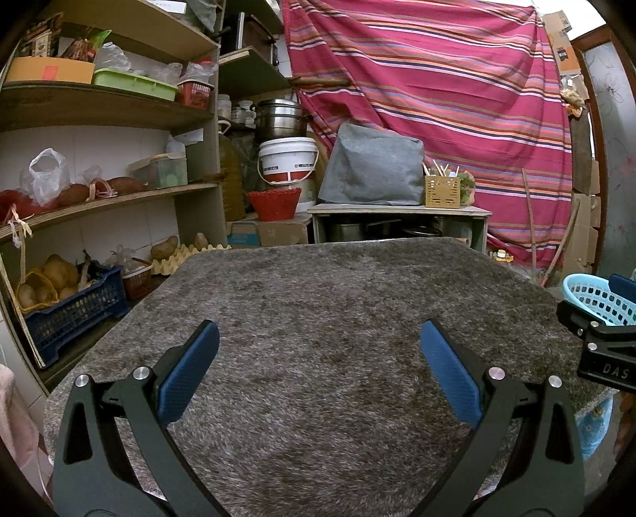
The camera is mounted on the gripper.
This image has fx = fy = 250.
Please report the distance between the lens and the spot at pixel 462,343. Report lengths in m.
0.23 metres

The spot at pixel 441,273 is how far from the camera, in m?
0.41 metres

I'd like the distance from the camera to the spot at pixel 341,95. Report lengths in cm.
115 centimetres

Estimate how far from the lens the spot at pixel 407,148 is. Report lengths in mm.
925 millimetres

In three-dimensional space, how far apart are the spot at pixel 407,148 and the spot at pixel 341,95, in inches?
22 inches

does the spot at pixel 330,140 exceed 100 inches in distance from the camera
no

